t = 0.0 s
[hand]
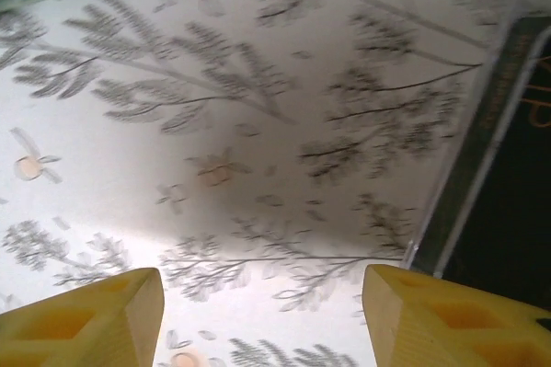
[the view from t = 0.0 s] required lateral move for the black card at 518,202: right
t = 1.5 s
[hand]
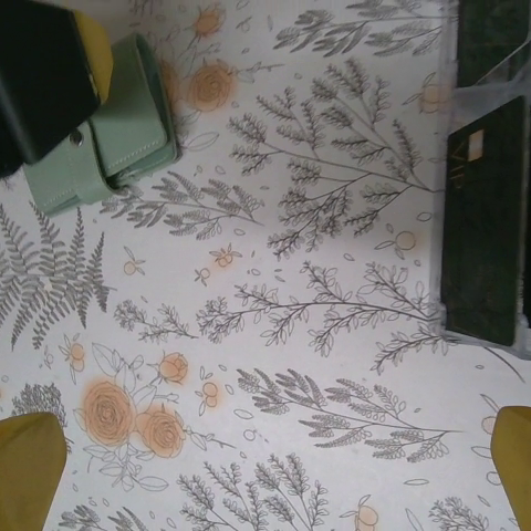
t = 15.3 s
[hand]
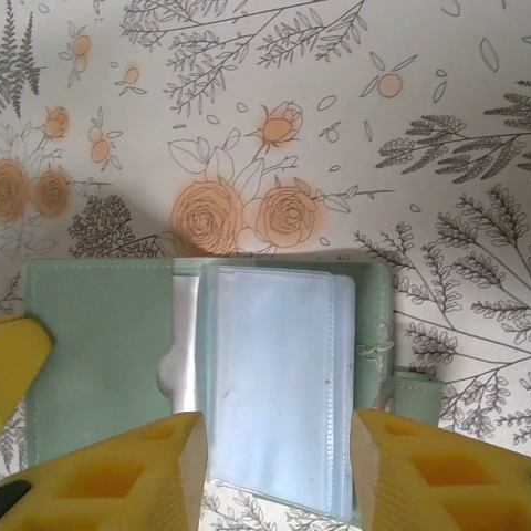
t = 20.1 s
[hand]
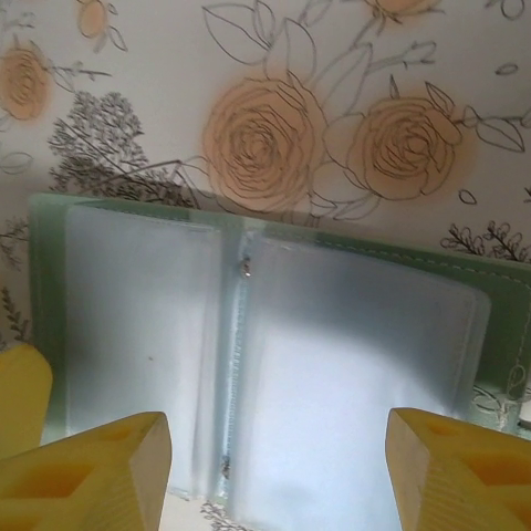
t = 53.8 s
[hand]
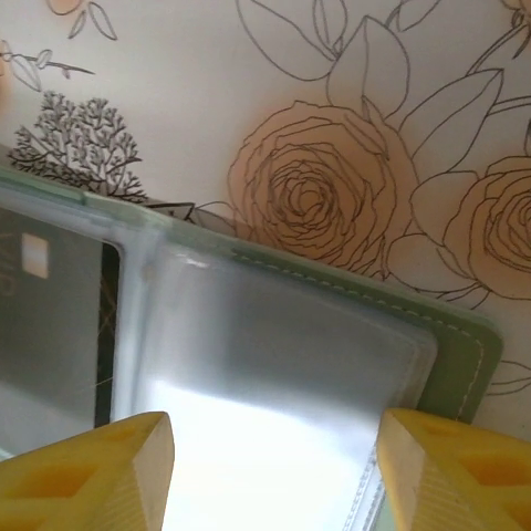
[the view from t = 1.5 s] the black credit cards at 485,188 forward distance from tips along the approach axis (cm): 8.8
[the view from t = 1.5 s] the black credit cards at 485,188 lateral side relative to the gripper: right
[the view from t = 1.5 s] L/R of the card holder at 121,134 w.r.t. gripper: left
